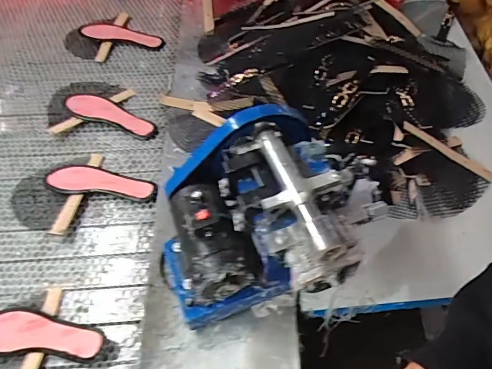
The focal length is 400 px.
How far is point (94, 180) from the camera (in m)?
0.826
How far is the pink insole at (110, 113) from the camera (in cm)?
94.1
